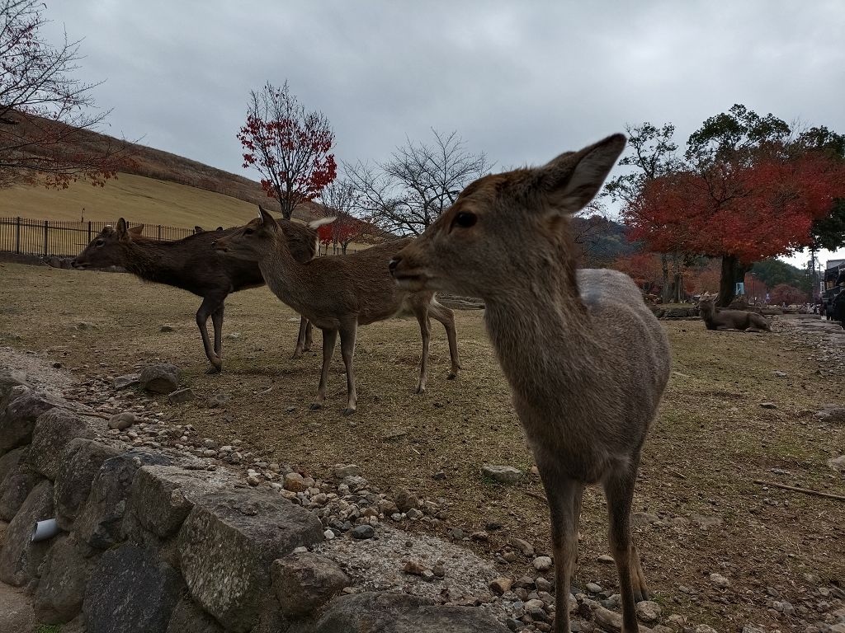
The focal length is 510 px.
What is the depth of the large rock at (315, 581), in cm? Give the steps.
Endpoints: (272, 584), (349, 584)
Actual size ~ 35.7 cm
Size in the image = 349 - 272 = 77 px
Distance from the camera = focal length * actual size / size in the image = 510 * 35.7 / 77 = 236.5 cm
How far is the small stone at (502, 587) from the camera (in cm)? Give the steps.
Endpoints: (488, 584), (512, 584)
Actual size ~ 11.6 cm
Size in the image = 512 - 488 = 24 px
Distance from the camera = focal length * actual size / size in the image = 510 * 11.6 / 24 = 246.5 cm
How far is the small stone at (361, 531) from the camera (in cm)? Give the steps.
Endpoints: (350, 533), (374, 530)
Actual size ~ 13.6 cm
Size in the image = sqrt((374 - 350)**2 + (533 - 530)**2) = 24 px
Distance from the camera = focal length * actual size / size in the image = 510 * 13.6 / 24 = 289.0 cm
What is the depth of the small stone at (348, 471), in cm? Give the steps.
Endpoints: (333, 473), (358, 467)
Actual size ~ 19.2 cm
Size in the image = sqrt((358 - 333)**2 + (473 - 467)**2) = 26 px
Distance from the camera = focal length * actual size / size in the image = 510 * 19.2 / 26 = 376.6 cm
